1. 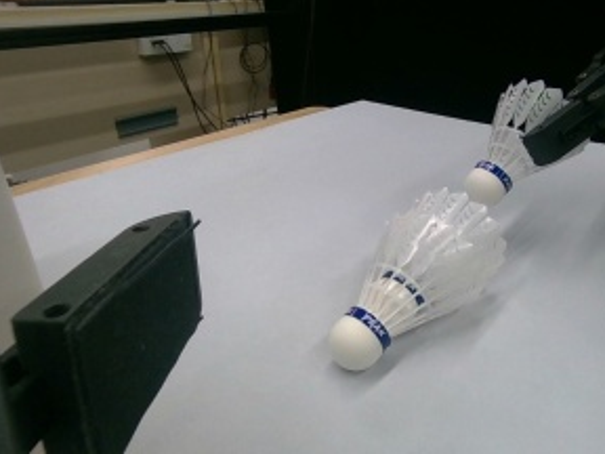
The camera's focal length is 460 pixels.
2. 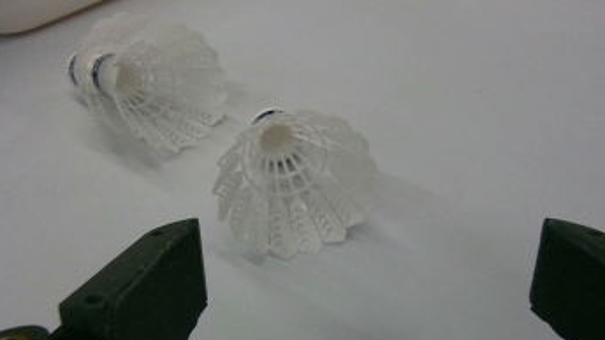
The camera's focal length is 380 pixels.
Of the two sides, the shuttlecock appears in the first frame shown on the right.
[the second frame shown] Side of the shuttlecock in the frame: left.
